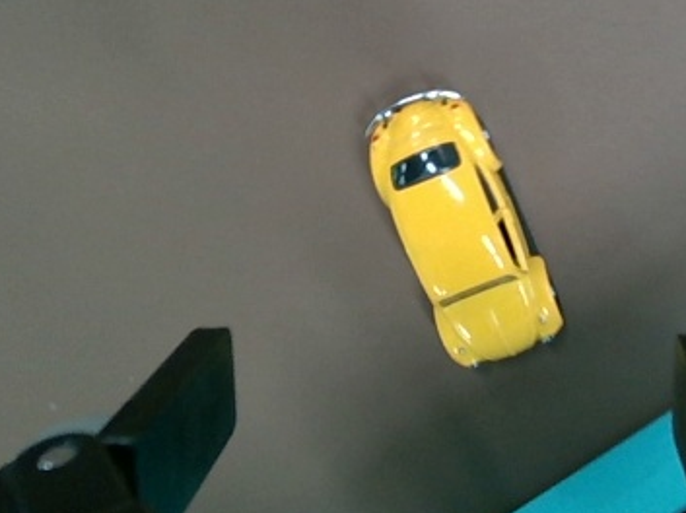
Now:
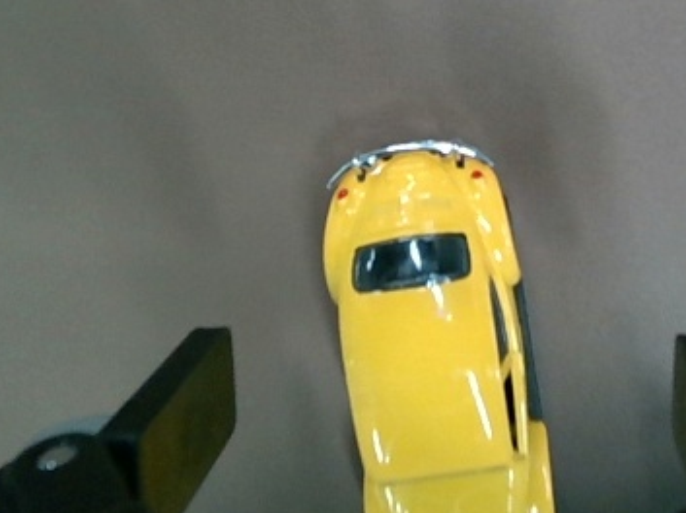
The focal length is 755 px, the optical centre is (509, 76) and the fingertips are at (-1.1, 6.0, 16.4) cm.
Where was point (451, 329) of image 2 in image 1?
[458, 200]
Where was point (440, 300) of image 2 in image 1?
[446, 183]
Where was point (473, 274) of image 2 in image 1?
[463, 165]
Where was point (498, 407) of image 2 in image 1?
[498, 241]
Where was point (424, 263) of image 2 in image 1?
[433, 164]
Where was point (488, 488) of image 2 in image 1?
[507, 292]
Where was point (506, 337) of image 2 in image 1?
[494, 199]
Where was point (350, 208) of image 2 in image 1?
[382, 145]
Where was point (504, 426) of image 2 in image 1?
[505, 252]
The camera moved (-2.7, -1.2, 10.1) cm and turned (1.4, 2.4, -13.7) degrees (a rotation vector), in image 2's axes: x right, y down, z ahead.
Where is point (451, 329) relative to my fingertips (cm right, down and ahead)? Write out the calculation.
Same point in image 1: (458, 200)
Lens distortion: small
Without the rotation = (458, 200) rotated by (-1.4, -2.4, 13.7) degrees = (396, 200)
Shift in y = 200 - 329 = -129 px
Pixels from centre = 200 - 76 = 124 px
Depth = (focal length * move down - pixels from centre * move ahead) / shift = (755 * (-1.2) - 124 * 10.1) / (-129) = (-906 - 1252.4) / (-129) = -2158.4 / (-129) = 16.7 cm
Right of the camera = (x - centre x) * depth / focal length = (451 - 509) * 16.7 / 755 = -1.3 cm
Down from the camera = (y - centre y) * depth / focal length = (329 - 76) * 16.7 / 755 = 5.6 cm
Offset = (right, down, depth) - fingertips = (-1.3, 5.6, 16.7) - (-1.1, 6.0, 16.4) = (-0.2, -0.4, 0.3) cm
Between the fingers? yes
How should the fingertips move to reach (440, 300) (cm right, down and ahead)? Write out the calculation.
Same point in image 1: (446, 183)
Lens distortion: small
Without the rotation = (446, 183) rotated by (-1.4, -2.4, 13.7) degrees = (388, 180)
Shift in y = 180 - 300 = -120 px
Pixels from centre = 180 - 76 = 104 px
Depth = (focal length * move down - pixels from centre * move ahead) / shift = (755 * (-1.2) - 104 * 10.1) / (-120) = (-906 - 1050.4) / (-120) = -1956.4 / (-120) = 16.3 cm
Right of the camera = (x - centre x) * depth / focal length = (440 - 509) * 16.3 / 755 = -1.5 cm
Down from the camera = (y - centre y) * depth / focal length = (300 - 76) * 16.3 / 755 = 4.8 cm
Offset = (right, down, depth) - fingertips = (-1.5, 4.8, 16.3) - (-1.1, 6.0, 16.4) = (-0.4, -1.2, -0.1) cm
Between the fingers? maybe
